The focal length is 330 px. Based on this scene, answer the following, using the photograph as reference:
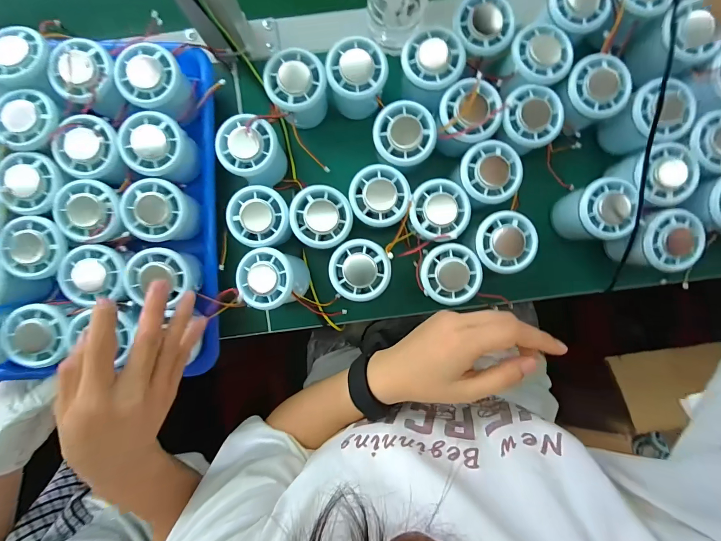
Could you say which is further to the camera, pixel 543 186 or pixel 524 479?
pixel 543 186

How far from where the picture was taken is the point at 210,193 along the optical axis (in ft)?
1.109

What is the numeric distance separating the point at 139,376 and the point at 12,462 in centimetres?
23.9

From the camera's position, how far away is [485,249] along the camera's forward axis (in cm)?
31.7

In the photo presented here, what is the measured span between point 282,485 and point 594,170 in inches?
17.34

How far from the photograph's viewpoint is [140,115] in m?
0.302

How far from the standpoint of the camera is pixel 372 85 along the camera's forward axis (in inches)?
12.33

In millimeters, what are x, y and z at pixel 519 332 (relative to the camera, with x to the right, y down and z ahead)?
(117, 46, 246)

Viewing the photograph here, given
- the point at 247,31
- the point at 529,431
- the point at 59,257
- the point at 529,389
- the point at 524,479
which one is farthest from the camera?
the point at 529,389

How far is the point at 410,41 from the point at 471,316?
0.838 feet

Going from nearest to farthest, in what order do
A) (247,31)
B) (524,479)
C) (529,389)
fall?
(524,479), (247,31), (529,389)

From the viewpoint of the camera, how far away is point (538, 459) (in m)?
0.231

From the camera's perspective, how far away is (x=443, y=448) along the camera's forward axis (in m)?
0.272

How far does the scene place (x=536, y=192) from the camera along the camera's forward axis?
37.4cm

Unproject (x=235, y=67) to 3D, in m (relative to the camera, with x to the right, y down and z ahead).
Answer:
(-0.135, -0.219, 0.362)

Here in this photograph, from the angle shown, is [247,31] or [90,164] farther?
[247,31]

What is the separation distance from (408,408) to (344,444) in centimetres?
7.7

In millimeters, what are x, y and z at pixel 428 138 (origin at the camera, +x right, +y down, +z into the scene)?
(63, -123, 311)

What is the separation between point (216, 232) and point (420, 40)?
10.61 inches

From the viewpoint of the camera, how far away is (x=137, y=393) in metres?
0.242

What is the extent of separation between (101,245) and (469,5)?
0.409m

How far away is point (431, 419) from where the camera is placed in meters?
0.313

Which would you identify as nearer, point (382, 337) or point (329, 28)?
point (382, 337)
